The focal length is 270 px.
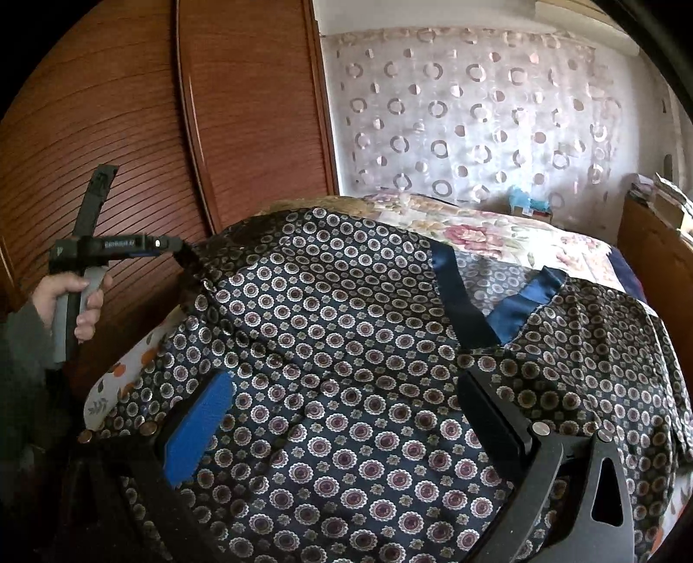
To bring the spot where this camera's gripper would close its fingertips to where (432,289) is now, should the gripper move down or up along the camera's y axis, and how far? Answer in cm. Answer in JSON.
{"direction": "up", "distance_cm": 4.3}

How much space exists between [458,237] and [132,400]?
1094 mm

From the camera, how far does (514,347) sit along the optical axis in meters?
0.20

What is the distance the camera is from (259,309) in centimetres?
24.1

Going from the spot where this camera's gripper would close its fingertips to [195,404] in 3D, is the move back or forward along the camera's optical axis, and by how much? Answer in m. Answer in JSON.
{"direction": "back", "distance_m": 0.050}

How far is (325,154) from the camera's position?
1180 millimetres

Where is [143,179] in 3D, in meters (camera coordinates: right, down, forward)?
(-0.551, -0.320, 0.537)

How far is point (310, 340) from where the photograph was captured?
9.02 inches

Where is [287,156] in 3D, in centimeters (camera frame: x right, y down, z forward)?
(-23.0, -56.0, 97.1)

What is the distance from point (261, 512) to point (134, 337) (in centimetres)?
73.5

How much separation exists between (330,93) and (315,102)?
113.2 centimetres

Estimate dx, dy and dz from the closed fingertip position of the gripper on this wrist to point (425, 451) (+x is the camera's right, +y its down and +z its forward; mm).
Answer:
(50, 61, 16)

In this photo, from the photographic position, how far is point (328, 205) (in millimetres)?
417

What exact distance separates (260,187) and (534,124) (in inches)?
71.52

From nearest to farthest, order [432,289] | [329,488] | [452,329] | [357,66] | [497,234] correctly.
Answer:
[329,488]
[452,329]
[432,289]
[497,234]
[357,66]

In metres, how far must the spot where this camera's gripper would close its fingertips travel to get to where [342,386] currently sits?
0.07

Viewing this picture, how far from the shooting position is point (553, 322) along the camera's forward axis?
217mm

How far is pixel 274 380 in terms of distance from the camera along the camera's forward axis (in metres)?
0.20

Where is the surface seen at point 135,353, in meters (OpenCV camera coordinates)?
(-0.248, 0.068, 0.245)

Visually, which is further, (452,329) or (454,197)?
(454,197)

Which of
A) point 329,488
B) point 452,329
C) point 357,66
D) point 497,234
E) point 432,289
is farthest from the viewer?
point 357,66

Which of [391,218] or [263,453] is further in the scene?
[391,218]

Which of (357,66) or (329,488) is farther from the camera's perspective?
(357,66)

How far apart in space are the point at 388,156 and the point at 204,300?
2.07 meters

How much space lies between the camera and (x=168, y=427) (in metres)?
0.07

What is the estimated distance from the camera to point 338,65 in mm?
1611

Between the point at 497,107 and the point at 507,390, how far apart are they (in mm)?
1998
